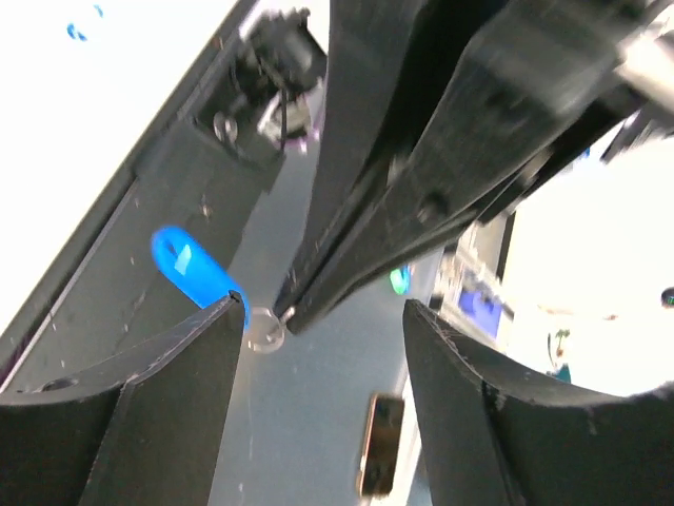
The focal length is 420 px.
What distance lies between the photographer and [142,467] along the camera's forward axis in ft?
0.248

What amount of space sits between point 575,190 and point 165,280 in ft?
8.569

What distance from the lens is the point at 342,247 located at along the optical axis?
12.8 cm

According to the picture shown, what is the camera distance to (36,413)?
1.92 inches

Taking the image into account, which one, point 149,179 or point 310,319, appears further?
point 149,179

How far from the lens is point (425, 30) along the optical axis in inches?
3.22

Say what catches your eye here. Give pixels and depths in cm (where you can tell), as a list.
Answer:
- silvery ring [264,333]
- tag [190,263]: 14.7 cm

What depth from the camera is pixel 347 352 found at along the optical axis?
0.607m

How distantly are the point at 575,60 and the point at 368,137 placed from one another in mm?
50

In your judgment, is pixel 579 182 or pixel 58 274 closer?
pixel 58 274

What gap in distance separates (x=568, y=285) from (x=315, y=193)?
243.8cm

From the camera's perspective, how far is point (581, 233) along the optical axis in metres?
2.294

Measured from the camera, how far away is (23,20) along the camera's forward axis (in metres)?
0.376

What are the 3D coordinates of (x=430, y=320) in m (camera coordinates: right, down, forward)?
(0.027, 0.018, 0.116)

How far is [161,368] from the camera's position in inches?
3.30

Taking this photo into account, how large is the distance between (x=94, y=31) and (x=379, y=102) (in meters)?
0.448

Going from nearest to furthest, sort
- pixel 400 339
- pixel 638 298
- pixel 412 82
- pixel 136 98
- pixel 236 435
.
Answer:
pixel 412 82, pixel 136 98, pixel 236 435, pixel 400 339, pixel 638 298

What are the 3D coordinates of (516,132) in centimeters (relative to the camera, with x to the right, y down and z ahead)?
(3.5, -2.4, 7.8)
